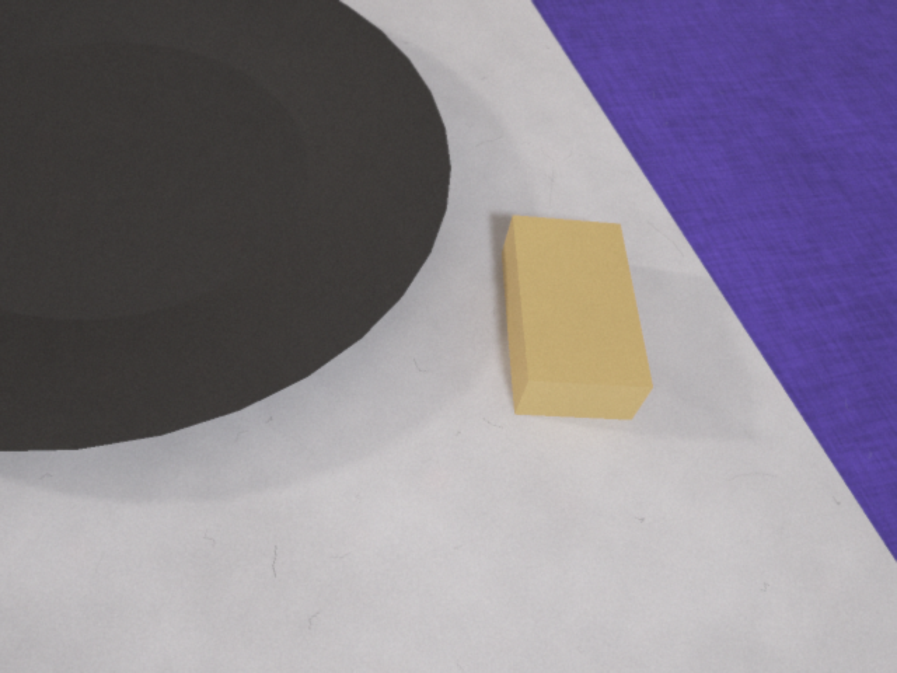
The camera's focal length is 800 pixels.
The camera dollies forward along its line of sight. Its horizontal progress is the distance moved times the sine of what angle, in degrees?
36°
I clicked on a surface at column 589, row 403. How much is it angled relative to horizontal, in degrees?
90°
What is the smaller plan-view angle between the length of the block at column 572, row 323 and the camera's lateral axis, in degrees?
89°
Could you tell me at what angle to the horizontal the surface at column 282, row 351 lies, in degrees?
13°
